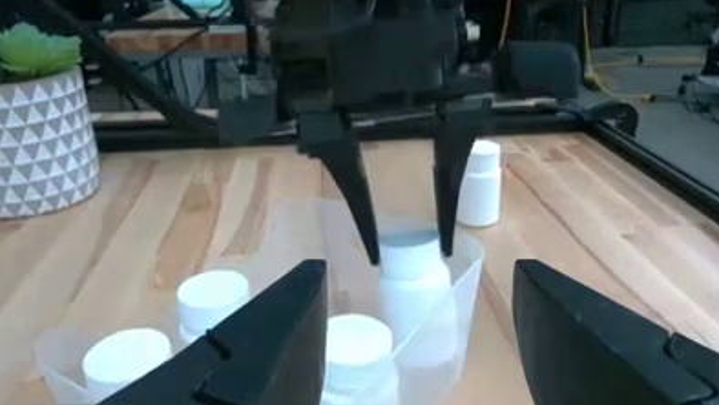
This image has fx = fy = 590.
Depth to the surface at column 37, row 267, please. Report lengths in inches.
18.8 in.
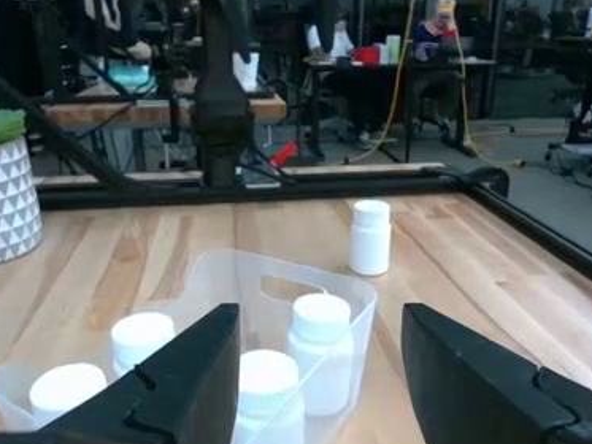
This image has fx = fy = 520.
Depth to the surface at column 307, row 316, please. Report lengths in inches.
12.3 in.
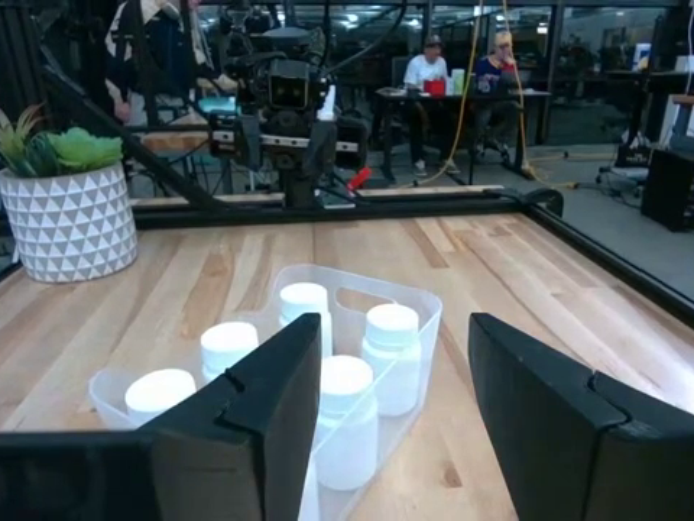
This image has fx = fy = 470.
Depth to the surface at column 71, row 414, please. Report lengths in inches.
13.7 in.
